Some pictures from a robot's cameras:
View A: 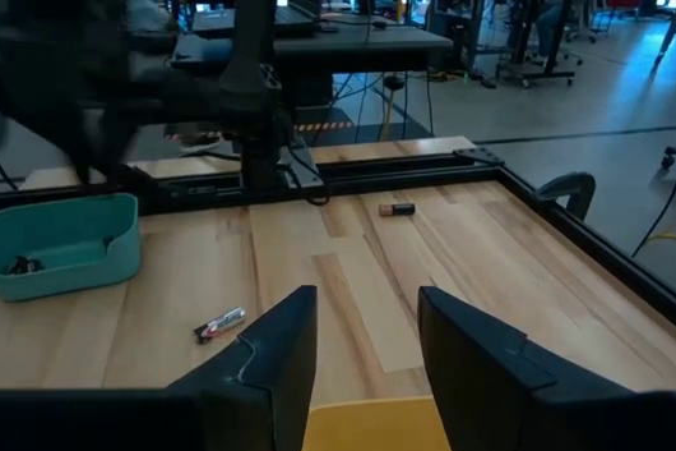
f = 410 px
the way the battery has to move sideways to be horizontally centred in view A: right.
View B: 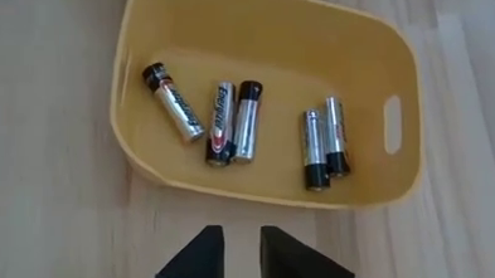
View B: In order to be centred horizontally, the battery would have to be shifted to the right.
